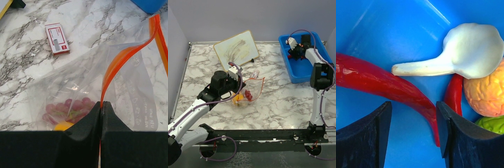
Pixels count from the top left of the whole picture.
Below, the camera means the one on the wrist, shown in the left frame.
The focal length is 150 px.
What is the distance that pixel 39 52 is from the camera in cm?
35.6

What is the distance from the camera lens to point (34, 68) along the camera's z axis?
34.5 centimetres

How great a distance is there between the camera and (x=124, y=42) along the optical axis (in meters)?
0.381

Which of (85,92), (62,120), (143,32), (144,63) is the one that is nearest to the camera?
(62,120)

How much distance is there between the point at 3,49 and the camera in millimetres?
353

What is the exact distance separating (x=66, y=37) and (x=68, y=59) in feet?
0.186

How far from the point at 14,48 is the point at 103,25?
0.699 feet

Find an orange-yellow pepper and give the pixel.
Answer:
(64, 126)

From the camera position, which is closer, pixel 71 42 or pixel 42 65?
pixel 42 65

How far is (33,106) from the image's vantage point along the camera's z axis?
0.321 meters

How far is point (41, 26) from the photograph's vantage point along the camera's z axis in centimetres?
37.6

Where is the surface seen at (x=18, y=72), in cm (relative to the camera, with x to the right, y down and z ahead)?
(-13.2, -2.3, 34.0)

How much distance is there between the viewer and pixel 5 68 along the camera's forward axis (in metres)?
0.341

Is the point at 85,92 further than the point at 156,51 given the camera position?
No

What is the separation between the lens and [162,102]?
0.340 metres

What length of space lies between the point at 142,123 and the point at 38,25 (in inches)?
13.11

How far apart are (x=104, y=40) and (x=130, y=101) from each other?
0.544ft

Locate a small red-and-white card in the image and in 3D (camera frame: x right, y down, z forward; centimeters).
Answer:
[58,38], at (-5.6, -10.1, 35.3)

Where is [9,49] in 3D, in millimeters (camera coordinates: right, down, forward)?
(-156, -74, 354)
